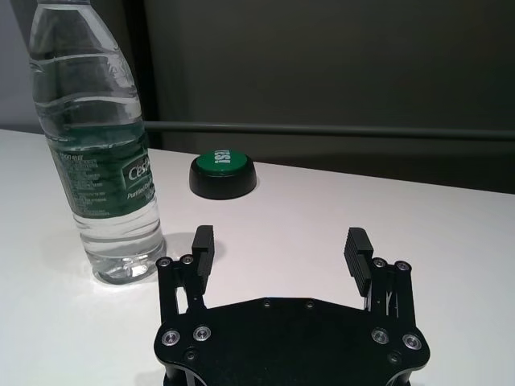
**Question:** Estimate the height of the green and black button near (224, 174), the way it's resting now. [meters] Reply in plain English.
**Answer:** Its top is 0.039 m up.

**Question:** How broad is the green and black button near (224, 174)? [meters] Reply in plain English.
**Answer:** I'd say 0.081 m.

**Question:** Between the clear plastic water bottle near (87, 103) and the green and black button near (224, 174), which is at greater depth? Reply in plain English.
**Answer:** Looks like the green and black button.

